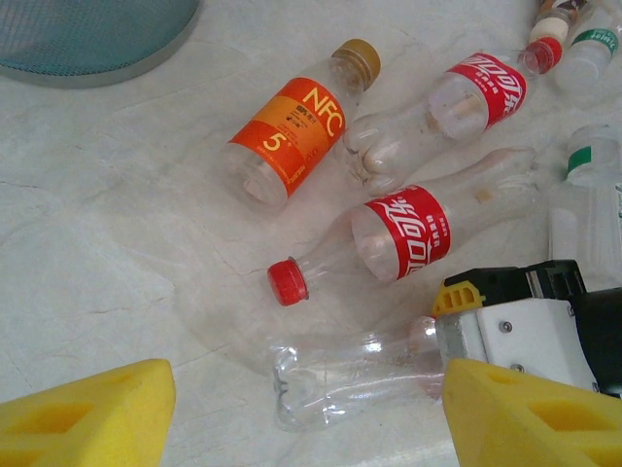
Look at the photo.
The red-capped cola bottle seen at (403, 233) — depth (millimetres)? Its depth is about 257 mm.
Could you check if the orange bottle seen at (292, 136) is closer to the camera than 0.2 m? No
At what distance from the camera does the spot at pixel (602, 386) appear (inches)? The camera is 7.6 in from the spot at pixel (602, 386).
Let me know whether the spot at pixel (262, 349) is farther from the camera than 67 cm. No
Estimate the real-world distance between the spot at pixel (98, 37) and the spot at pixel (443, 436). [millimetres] They're about 383 mm apart.
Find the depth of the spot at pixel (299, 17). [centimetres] It's roughly 35.0 cm from the lens.
